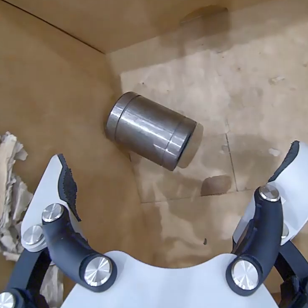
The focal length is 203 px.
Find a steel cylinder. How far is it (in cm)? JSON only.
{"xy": [151, 132], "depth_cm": 17.1}
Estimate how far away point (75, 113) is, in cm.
16.1
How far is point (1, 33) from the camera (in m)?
0.112
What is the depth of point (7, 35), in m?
0.116
